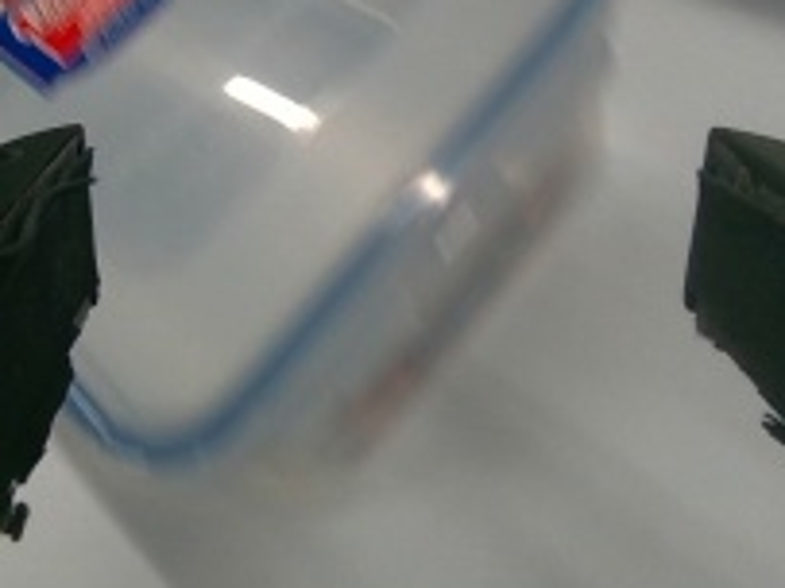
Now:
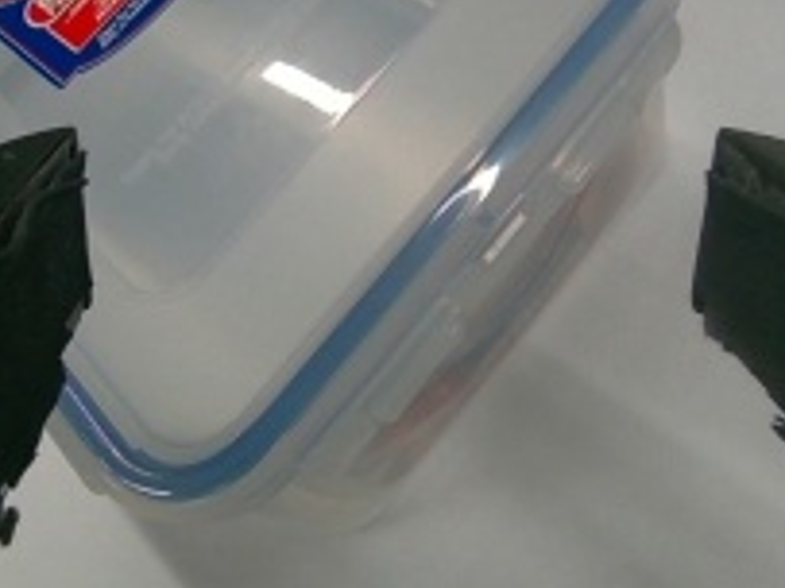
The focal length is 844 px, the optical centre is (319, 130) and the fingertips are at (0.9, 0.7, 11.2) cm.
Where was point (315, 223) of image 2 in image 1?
[282, 223]
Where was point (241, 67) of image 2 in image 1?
[213, 81]
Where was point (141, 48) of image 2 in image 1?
[122, 60]
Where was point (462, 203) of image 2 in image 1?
[420, 205]
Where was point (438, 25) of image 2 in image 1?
[396, 42]
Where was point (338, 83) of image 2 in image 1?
[306, 104]
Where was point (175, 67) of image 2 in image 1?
[153, 79]
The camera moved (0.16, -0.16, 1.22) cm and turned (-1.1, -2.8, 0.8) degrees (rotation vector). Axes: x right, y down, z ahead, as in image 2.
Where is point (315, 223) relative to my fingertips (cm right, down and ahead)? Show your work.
In image 1: (282, 223)
Lens distortion: small
With the camera's turn undone = (282, 223) rotated by (1.1, 2.8, -0.8) degrees = (324, 207)
Shift in y = 207 − 223 = -16 px
Pixels from centre = 207 − 130 = 77 px
Depth = (focal length × move down − pixels from centre × move ahead) / shift = (844 × (-0.16) − 77 × 1.22) / (-16) = (-135.04 − 93.94) / (-16) = -228.98 / (-16) = 14.3 cm
Right of the camera = (x − centre x) × depth / focal length = (315 − 319) × 14.3 / 844 = -0.1 cm
Down from the camera = (y − centre y) × depth / focal length = (223 − 130) × 14.3 / 844 = 1.6 cm
From the fingertips = (right, down, depth) − fingertips = (-0.1, 1.6, 14.3) − (0.9, 0.7, 11.2) = (-1.0, 0.9, 3.1) cm
Between the fingers? no
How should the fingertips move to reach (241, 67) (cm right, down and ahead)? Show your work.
In image 1: (213, 81)
Lens distortion: small
With the camera's turn undone = (213, 81) rotated by (1.1, 2.8, -0.8) degrees = (254, 66)
Shift in x = 254 − 241 = 13 px
Pixels from centre = 254 − 319 = -65 px
Depth = (focal length × move right − pixels from centre × move ahead) / shift = (844 × 0.16 − (-65) × 1.22) / 13 = (135.04 − (-79.3)) / 13 = 214.34 / 13 = 16.5 cm
Right of the camera = (x − centre x) × depth / focal length = (241 − 319) × 16.5 / 844 = -1.5 cm
Down from the camera = (y − centre y) × depth / focal length = (67 − 130) × 16.5 / 844 = -1.2 cm
From the fingertips = (right, down, depth) − fingertips = (-1.5, -1.2, 16.5) − (0.9, 0.7, 11.2) = (-2.4, -1.9, 5.3) cm
Between the fingers? no
